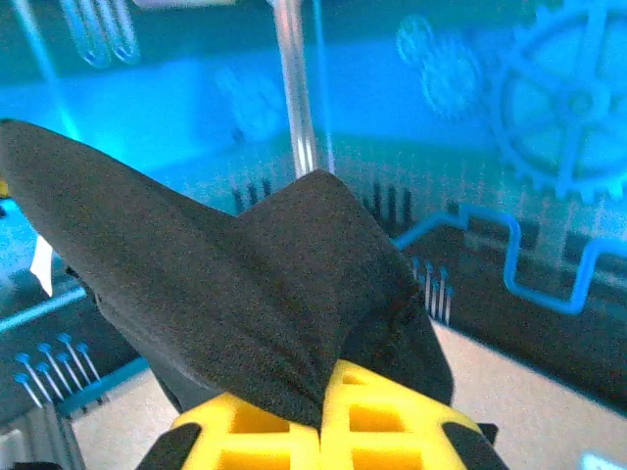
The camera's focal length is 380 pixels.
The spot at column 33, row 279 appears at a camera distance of 71.1 cm.
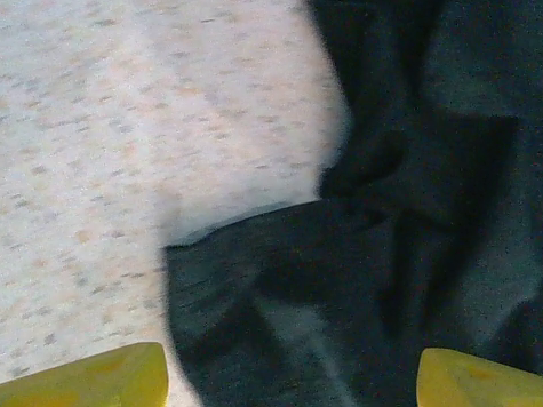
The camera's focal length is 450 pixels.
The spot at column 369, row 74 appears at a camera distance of 18.3 cm.
